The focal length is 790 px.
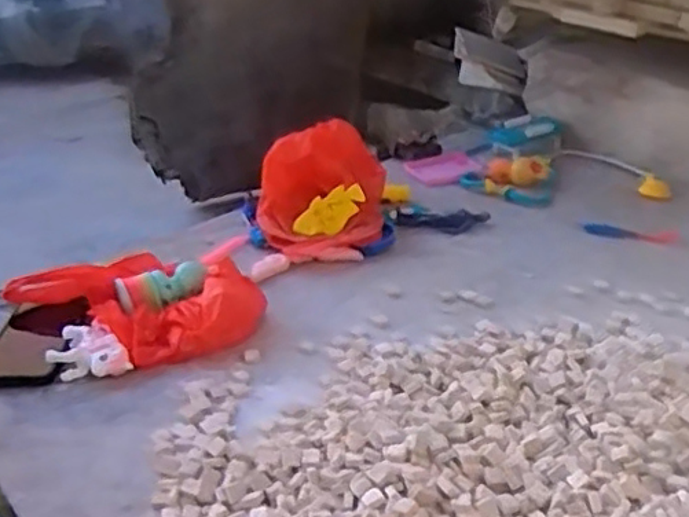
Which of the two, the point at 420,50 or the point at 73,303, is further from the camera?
the point at 420,50

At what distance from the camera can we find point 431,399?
76.3 centimetres

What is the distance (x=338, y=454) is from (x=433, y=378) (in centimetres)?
15.0

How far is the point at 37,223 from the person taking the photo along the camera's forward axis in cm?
233.8

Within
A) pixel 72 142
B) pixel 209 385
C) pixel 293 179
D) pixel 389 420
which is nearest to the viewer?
pixel 389 420

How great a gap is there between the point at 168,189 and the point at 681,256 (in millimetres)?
1716

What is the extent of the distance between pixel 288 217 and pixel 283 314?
0.714ft

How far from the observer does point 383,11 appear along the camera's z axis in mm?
1639

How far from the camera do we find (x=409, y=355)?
2.743 ft

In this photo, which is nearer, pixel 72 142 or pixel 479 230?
pixel 479 230

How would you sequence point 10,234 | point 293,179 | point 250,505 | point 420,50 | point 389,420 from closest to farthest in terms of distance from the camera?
point 250,505 < point 389,420 < point 293,179 < point 420,50 < point 10,234

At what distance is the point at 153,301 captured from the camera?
0.913 meters

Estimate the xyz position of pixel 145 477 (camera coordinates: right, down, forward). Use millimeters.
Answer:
(-174, 191, 694)

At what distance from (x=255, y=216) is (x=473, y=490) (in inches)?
22.46

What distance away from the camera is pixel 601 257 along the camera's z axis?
1041mm

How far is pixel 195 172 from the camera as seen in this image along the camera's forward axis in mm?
2243

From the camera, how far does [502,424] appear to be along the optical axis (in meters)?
0.719

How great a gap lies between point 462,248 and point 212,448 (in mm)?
498

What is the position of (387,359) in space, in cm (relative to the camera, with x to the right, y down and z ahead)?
(4.5, 10.6, 83.1)

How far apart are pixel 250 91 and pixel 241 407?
3.776 feet

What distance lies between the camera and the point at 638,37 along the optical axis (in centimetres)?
121.7

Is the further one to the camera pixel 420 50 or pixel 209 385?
pixel 420 50

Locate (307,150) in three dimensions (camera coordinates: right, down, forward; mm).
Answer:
(-50, -145, 1069)
